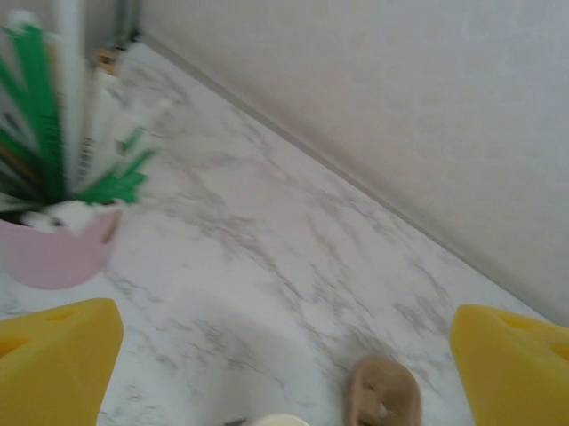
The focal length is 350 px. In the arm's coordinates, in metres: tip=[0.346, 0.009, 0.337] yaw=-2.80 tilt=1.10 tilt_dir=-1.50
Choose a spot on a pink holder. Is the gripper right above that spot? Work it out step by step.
Pink holder: pixel (54, 261)
Spot straight below the gripper: (137, 380)
Error right in the image ≈ -0.093 m
Error up in the image ≈ 0.082 m
Image right, in the arm's axes = (cos(yaw), sin(yaw)) = (cos(-2.80), sin(-2.80)) = (-0.942, -0.335)
Image up, in the arm's axes = (-sin(yaw), cos(yaw)) = (0.335, -0.942)
Move = error right × image right + error up × image up = -0.093 × (-0.942, -0.335) + 0.082 × (0.335, -0.942) = (0.115, -0.046) m
New position = tip + move = (0.346, 0.009) + (0.115, -0.046) = (0.461, -0.037) m
Length of the move = √(0.115² + (-0.046)²) = 0.124 m
Lined up (within 0.02 m)? 0.124 ≥ 0.02, so no
